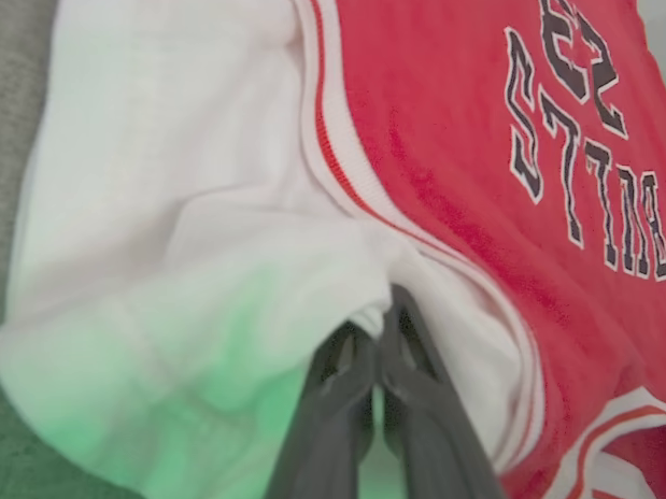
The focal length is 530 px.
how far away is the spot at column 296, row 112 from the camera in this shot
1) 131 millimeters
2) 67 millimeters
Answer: 1)
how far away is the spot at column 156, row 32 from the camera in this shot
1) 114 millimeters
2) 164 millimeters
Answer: 1)
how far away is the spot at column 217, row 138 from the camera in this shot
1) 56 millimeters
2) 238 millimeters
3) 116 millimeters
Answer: 3)
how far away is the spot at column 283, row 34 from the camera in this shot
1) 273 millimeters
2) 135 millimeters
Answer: 2)
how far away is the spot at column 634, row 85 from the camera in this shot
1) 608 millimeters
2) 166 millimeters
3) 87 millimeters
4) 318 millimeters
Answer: 4)
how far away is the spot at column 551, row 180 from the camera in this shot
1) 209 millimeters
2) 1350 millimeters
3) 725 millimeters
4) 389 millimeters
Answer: 1)
